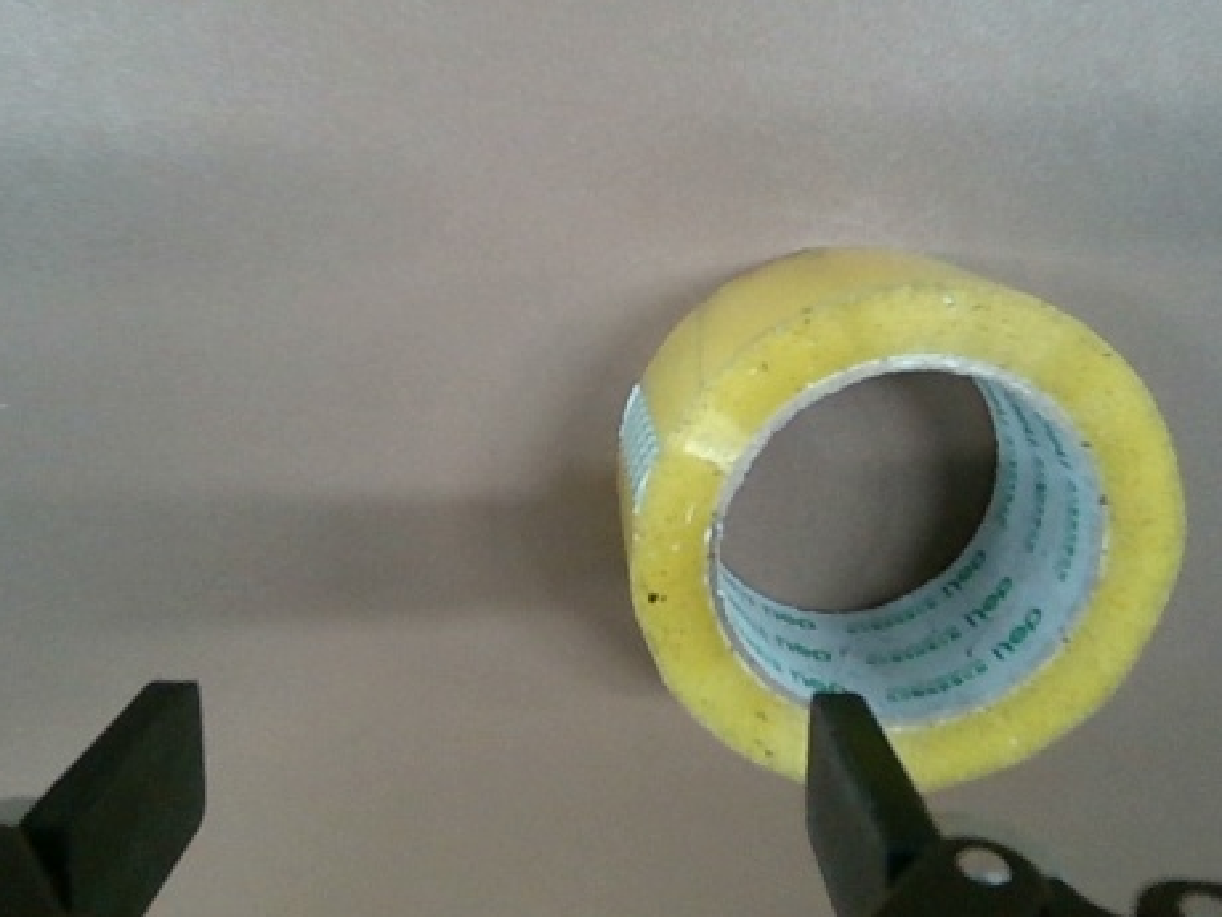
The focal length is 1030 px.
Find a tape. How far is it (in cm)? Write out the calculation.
Pixel: (984, 663)
Edge pixels: (622, 518), (1183, 518)
Size in the image = 1183 − 622 = 561 px
Physical size ≈ 10.7 cm
Depth = focal length × physical size ÷ size in the image = 1030 × 10.7 ÷ 561 = 19.6 cm
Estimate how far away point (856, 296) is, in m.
0.186
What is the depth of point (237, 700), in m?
0.262
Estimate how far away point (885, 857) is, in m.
0.114
